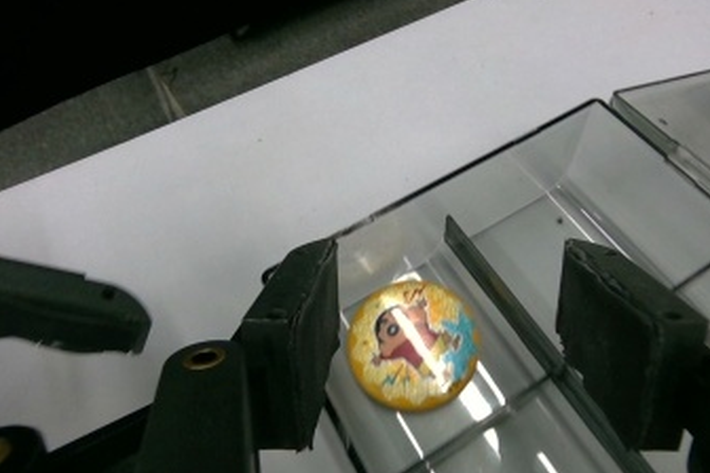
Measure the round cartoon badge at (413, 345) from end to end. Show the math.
True size ≈ 4.2 cm
Edges: (413, 281), (413, 410)
Size in pixels = 410 - 281 = 129 px
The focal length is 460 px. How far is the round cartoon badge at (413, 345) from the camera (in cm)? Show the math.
Depth = focal length · true size / size in pixels = 460 · 4.2 / 129 = 15.0 cm
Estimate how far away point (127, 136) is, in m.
1.104
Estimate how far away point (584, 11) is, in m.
0.245
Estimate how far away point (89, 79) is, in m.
1.128
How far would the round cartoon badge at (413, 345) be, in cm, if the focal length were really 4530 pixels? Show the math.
Depth = focal length · true size / size in pixels = 4530 · 4.2 / 129 = 147.5 cm
